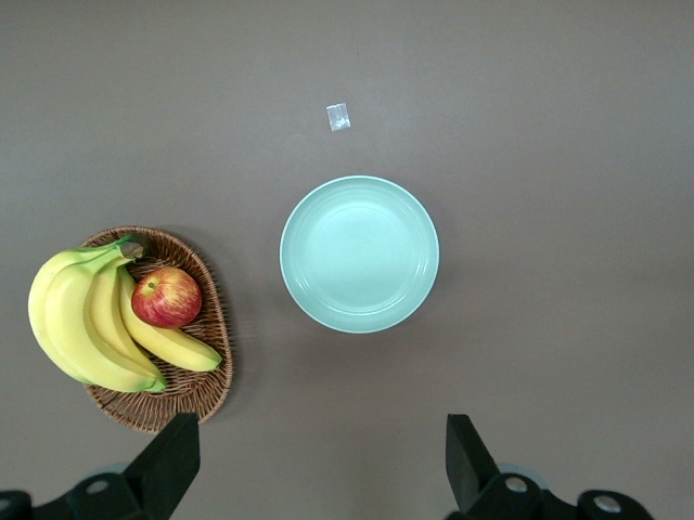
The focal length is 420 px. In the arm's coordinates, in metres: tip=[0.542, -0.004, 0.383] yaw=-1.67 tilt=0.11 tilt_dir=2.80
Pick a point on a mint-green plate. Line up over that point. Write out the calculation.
Mint-green plate: at (360, 243)
Where the gripper would land: (350, 255)
Gap right in the image ≈ 0.014 m
Gap up in the image ≈ 0.015 m
Image right, in the arm's axes = (cos(yaw), sin(yaw)) = (cos(-1.67), sin(-1.67)) = (-0.099, -0.995)
Image up, in the arm's axes = (-sin(yaw), cos(yaw)) = (0.995, -0.099)
Move = gap right * image right + gap up * image up = 0.014 * (-0.099, -0.995) + 0.015 * (0.995, -0.099) = (0.014, -0.015) m
Goal = tip + move = (0.542, -0.004) + (0.014, -0.015) = (0.556, -0.019) m
Distance to move = sqrt(0.014^2 + (-0.015)^2) = 0.021 m
Already lined up (within 0.02 m)? 0.021 >= 0.02, so no
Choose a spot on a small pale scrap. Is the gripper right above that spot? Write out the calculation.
Small pale scrap: at (338, 116)
Where the gripper would land: (350, 255)
Gap right in the image ≈ -0.010 m
Gap up in the image ≈ 0.172 m
Image right, in the arm's axes = (cos(yaw), sin(yaw)) = (cos(-1.67), sin(-1.67)) = (-0.099, -0.995)
Image up, in the arm's axes = (-sin(yaw), cos(yaw)) = (0.995, -0.099)
Move = gap right * image right + gap up * image up = -0.010 * (-0.099, -0.995) + 0.172 * (0.995, -0.099) = (0.172, -0.007) m
Goal = tip + move = (0.542, -0.004) + (0.172, -0.007) = (0.714, -0.011) m
Distance to move = sqrt(0.172^2 + (-0.007)^2) = 0.172 m
Lined up (within 0.02 m)? 0.172 >= 0.02, so no
